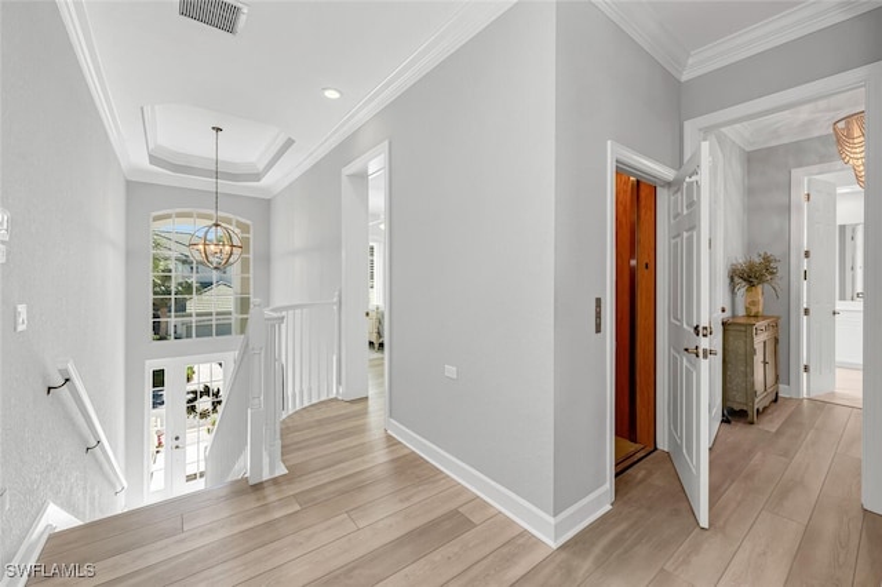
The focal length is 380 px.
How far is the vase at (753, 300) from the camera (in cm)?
395.9
